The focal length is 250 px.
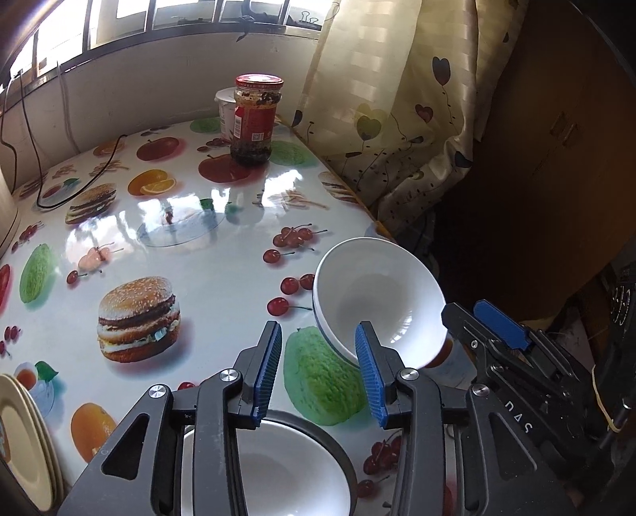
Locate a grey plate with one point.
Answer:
[286, 476]

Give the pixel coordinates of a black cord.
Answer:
(86, 186)

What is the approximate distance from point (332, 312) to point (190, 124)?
480mm

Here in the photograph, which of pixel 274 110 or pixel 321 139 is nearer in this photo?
pixel 274 110

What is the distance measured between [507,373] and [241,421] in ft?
0.391

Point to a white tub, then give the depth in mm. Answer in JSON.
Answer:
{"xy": [223, 110], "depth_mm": 324}

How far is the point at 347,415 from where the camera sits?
0.586 ft

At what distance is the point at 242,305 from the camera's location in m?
0.217

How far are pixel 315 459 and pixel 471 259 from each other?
92.9 centimetres

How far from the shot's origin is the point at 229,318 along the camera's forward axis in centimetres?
20.6

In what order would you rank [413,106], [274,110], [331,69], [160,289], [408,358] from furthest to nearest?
[413,106] > [331,69] > [274,110] > [160,289] > [408,358]

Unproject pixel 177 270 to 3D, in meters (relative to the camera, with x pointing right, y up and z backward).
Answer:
(-0.140, -0.004, -0.218)

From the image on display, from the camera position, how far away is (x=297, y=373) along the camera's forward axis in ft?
0.632

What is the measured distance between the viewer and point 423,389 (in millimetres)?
67

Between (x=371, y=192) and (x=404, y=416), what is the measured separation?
49.2 cm

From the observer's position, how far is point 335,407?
0.597 feet

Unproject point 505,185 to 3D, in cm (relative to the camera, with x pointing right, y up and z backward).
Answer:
(64.8, 27.8, -61.8)

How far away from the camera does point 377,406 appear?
0.070 m

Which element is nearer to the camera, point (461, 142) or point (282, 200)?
point (282, 200)

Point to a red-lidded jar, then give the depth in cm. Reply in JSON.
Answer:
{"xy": [254, 118], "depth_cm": 27.9}

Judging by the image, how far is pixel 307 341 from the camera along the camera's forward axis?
211 millimetres
